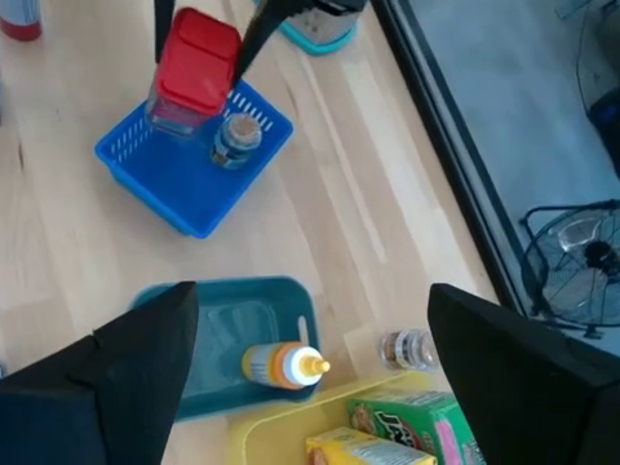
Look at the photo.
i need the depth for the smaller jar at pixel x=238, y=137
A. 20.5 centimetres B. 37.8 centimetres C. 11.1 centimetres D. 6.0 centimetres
B
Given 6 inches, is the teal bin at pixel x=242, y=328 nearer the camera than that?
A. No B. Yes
A
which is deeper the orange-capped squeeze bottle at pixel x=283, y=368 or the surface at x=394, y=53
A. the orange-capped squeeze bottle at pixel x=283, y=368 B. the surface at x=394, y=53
B
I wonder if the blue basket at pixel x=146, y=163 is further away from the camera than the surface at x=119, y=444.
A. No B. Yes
B
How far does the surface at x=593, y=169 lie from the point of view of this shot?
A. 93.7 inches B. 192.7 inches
A
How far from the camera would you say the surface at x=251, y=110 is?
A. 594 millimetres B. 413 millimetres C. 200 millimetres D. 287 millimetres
B
